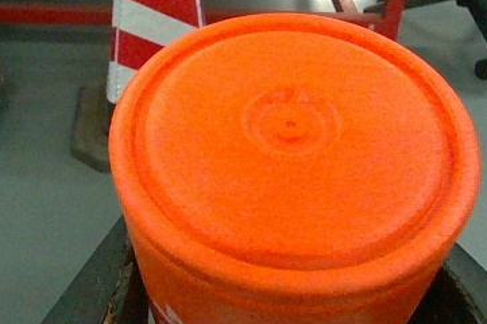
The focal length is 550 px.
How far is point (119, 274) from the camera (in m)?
0.074
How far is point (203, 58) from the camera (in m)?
0.074
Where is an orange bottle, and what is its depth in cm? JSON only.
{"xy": [297, 208], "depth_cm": 6.2}
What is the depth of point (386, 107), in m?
0.069
